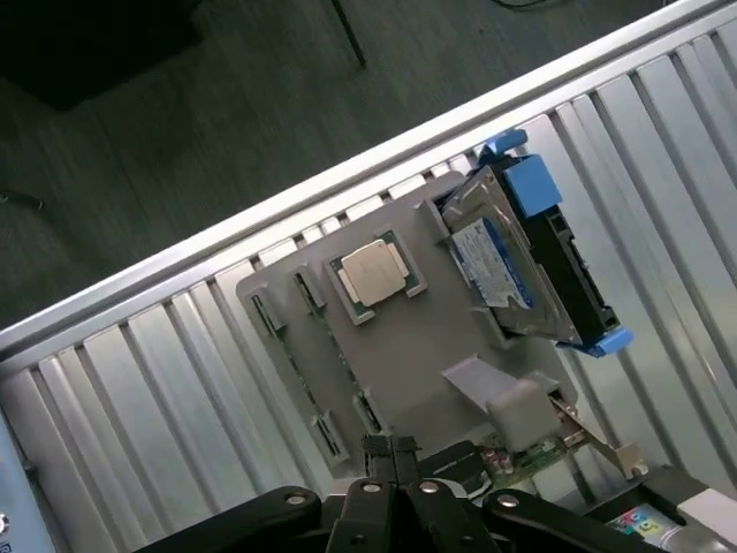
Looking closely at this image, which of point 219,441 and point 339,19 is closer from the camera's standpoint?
point 219,441

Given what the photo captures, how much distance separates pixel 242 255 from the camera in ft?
1.224

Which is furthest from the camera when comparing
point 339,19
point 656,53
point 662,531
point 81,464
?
point 339,19

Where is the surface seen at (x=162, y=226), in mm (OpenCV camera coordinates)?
(-540, -146, 1191)

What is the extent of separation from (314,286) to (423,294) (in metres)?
0.087

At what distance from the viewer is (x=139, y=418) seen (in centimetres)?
36.7

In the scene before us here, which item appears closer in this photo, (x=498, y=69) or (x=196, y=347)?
(x=196, y=347)

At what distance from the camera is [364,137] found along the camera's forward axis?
48.38 inches

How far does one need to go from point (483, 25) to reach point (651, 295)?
3.772ft

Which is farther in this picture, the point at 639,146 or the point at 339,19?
the point at 339,19

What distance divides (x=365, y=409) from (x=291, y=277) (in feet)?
0.375

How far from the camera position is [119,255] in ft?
3.880

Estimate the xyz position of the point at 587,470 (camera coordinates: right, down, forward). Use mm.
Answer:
(185, 158, 376)

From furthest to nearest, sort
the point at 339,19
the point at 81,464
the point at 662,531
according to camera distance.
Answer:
the point at 339,19 → the point at 81,464 → the point at 662,531

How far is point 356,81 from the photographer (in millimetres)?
1240

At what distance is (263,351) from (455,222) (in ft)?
0.608

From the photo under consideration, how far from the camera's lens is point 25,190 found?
3.890 feet

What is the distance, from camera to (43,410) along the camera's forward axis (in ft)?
1.193

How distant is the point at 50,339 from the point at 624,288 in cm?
48.0

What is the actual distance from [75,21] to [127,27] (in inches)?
4.52

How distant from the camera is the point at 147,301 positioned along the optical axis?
370mm

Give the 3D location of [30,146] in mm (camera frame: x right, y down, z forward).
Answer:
(-898, -360, 1194)

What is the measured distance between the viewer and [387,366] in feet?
1.193
